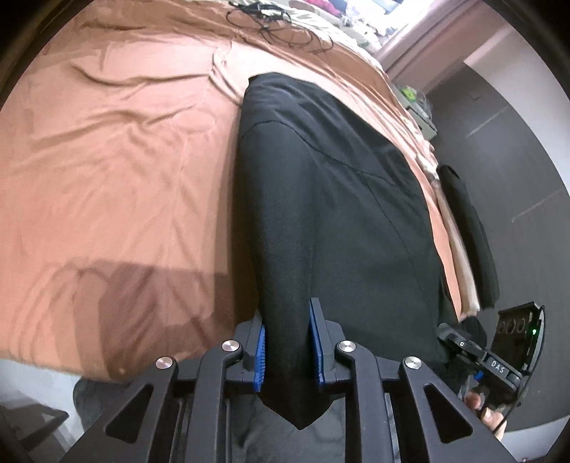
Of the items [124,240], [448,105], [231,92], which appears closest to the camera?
[124,240]

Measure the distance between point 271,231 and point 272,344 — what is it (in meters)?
0.060

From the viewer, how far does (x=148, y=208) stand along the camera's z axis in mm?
162

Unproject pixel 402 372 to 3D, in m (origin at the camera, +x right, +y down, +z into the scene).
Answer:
(0.041, 0.045, 0.060)

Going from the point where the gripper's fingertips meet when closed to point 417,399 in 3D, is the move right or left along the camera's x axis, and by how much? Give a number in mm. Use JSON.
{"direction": "right", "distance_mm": 40}

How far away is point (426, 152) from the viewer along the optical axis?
0.635 meters

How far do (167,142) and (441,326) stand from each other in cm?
38.9

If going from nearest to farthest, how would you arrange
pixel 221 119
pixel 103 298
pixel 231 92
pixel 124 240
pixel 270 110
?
1. pixel 103 298
2. pixel 124 240
3. pixel 270 110
4. pixel 221 119
5. pixel 231 92

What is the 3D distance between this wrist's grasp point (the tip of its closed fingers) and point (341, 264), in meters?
0.060

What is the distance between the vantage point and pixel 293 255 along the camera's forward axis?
0.118 m

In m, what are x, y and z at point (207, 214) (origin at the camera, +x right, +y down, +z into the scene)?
(-0.071, -0.029, 0.187)

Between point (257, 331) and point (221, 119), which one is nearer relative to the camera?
point (257, 331)

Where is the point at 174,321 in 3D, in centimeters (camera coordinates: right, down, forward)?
(-8.3, 5.6, 14.2)

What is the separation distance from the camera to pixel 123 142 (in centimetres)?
16.7

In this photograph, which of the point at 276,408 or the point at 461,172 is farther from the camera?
the point at 461,172

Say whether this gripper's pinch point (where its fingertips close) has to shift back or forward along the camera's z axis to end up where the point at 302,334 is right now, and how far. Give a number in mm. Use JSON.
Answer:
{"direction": "back", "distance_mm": 32}

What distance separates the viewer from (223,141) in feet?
0.756

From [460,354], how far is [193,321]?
0.288 m

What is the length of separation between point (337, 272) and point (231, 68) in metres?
0.433

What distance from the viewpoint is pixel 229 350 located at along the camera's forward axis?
75 mm

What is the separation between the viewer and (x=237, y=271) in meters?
0.181

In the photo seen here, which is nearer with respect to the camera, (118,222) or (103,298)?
(103,298)

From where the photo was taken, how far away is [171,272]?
15.4 centimetres

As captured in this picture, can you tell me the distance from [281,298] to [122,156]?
210mm

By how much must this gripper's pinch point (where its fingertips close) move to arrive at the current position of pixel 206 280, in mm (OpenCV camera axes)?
(-63, -8, 35)

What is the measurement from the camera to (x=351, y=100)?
49.6cm

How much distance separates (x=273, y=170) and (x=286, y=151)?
2.9cm
